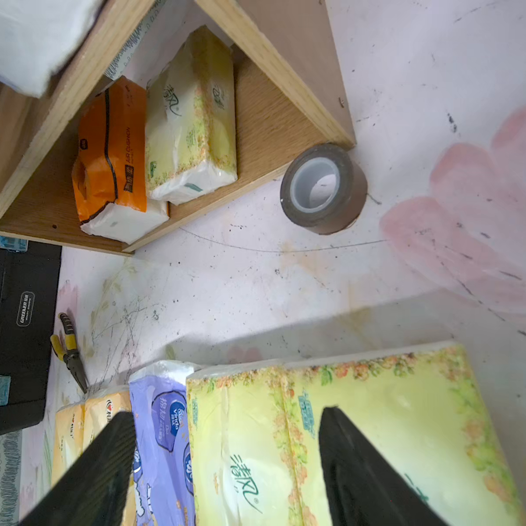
Where's the orange tissue box near (110, 159) relative to the claw, left or right?
Answer:
left
Give the horizontal offset in the image from the fingertips to the brown tape roll near (321, 189).
Answer:
2.8 inches right
In the direction the fingers point, how far is the orange tissue box near (110, 159) ahead of the jaws?
Answer:
9.9 inches
I'd like the distance from the camera to the brown tape roll near (321, 189).
Answer:
8.8 inches
What's the image-vertical offset of the orange tissue box near (110, 159) from the gripper's line in the wrist camera?
Answer:
1.4 inches up
